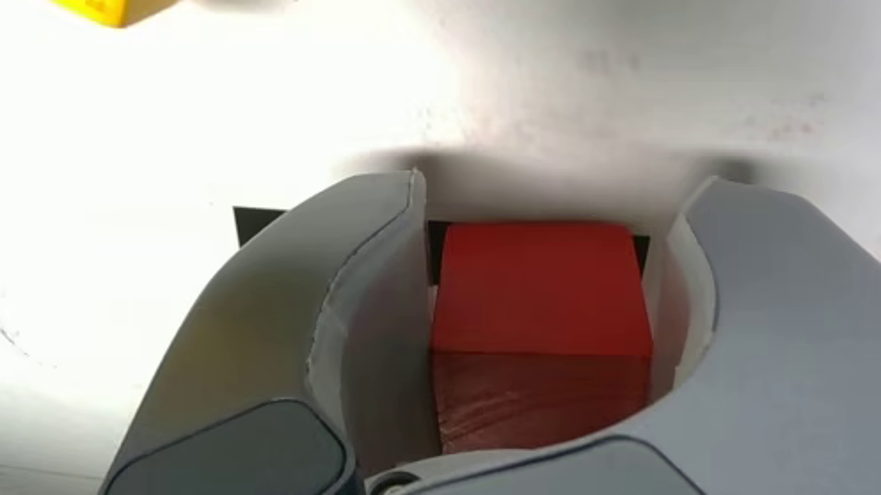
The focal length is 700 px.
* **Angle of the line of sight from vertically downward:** 33°
